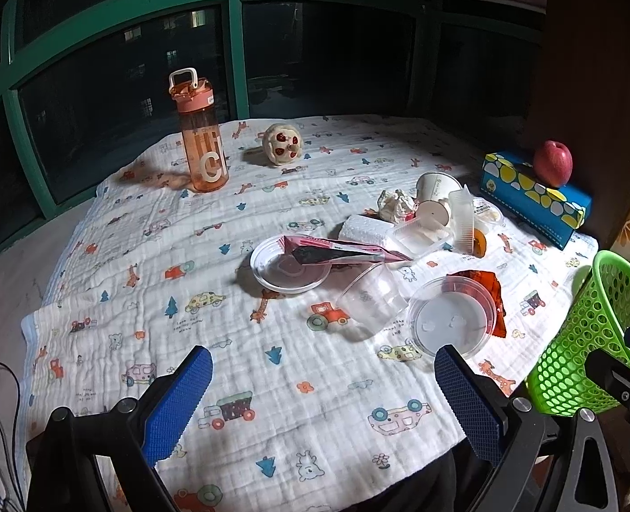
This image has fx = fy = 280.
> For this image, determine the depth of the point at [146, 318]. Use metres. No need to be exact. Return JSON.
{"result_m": 0.28}
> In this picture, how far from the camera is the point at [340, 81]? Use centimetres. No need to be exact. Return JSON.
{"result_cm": 69}
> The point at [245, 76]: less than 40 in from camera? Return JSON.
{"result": true}
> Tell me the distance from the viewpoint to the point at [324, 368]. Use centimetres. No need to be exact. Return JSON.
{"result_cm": 24}
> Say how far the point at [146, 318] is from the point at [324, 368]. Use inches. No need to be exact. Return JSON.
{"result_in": 9}
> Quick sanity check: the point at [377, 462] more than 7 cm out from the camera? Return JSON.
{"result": true}
